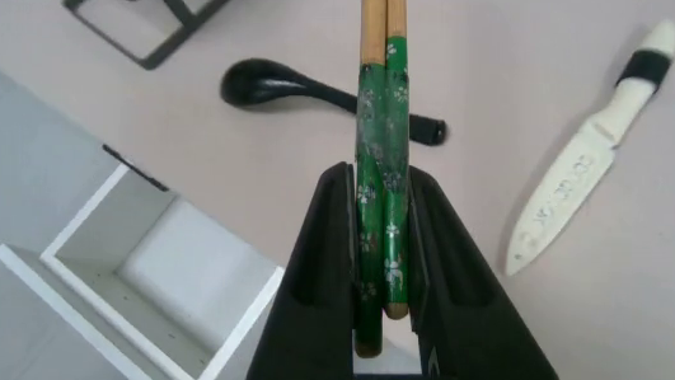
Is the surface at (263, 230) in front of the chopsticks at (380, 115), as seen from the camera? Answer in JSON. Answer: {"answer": false}
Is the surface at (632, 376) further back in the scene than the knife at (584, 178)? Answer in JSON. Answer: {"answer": false}
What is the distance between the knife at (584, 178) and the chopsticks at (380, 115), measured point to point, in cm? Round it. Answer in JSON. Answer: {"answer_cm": 23}
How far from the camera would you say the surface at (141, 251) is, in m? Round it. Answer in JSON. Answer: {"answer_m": 0.72}
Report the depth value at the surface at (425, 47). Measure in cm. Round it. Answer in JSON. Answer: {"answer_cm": 34}
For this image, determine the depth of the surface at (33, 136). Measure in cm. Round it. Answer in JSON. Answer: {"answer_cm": 137}
